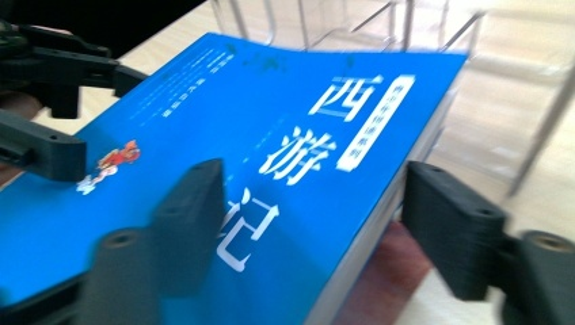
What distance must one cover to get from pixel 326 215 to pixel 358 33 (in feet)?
0.995

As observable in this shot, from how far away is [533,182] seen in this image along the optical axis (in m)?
0.186

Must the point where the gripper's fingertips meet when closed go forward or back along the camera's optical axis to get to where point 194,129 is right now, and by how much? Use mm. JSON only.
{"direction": "forward", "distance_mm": 27}

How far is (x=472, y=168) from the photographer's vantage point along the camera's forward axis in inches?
7.95

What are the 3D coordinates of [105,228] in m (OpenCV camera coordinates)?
(-0.063, 0.023, 0.101)

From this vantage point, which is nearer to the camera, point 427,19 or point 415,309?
point 415,309

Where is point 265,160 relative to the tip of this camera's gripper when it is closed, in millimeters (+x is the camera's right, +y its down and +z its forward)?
(-17, -9, 1)

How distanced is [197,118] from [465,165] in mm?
181

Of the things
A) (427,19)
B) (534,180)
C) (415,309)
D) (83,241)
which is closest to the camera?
(83,241)

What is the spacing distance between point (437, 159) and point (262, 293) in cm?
18.6

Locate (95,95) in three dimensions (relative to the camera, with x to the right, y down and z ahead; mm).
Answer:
(-264, -94, 405)

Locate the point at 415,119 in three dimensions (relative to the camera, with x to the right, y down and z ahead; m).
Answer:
(0.043, -0.014, 0.097)

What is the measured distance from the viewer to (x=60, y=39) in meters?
0.207

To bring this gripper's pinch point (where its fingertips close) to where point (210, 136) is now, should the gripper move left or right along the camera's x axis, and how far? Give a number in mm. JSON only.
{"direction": "left", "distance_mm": 43}

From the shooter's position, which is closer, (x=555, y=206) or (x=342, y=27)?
(x=555, y=206)

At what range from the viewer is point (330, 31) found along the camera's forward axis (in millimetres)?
352

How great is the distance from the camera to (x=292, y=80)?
140 mm

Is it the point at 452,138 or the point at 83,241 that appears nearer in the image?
the point at 83,241

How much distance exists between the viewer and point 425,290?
0.543 feet

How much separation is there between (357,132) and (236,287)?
0.223ft

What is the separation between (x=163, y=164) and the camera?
130mm

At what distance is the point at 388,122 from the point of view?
10.8 centimetres

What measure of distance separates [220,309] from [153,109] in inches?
4.83

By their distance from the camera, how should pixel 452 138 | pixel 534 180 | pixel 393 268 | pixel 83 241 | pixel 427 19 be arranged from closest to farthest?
pixel 83 241
pixel 393 268
pixel 534 180
pixel 452 138
pixel 427 19

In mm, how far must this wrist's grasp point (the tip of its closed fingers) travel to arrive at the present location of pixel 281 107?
39

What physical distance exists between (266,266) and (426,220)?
4.4 cm

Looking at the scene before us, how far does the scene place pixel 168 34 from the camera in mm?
471
